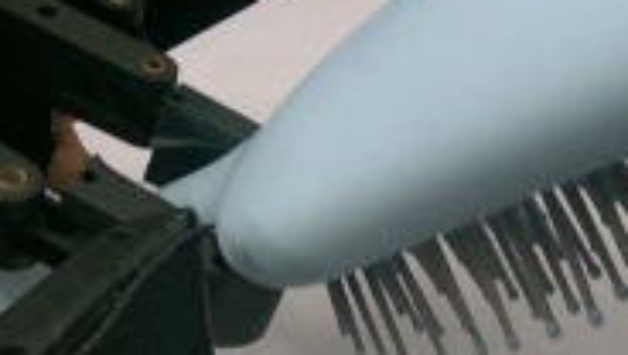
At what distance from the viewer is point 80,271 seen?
8.3cm

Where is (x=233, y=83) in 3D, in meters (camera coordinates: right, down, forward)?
(-0.040, -0.050, 0.416)

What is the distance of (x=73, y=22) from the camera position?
0.530 ft

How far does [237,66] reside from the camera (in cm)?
43.6

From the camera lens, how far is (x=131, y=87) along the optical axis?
0.158 meters

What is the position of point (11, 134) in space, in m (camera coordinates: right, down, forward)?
(-0.066, -0.009, 0.181)

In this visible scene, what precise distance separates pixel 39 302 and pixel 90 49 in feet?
0.298

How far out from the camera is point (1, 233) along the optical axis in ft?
0.432

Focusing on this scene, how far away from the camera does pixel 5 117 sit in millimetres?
179

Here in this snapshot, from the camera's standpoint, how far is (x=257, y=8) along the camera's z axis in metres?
0.506

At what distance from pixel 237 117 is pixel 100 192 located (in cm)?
3.8

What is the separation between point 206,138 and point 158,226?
60mm

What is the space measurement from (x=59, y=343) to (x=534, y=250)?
0.187 ft

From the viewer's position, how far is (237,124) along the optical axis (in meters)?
0.158

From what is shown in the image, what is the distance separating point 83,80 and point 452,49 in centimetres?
9.6

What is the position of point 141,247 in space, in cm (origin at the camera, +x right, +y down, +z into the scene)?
(-1.9, 0.8, 8.8)

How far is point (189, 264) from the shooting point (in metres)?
0.101
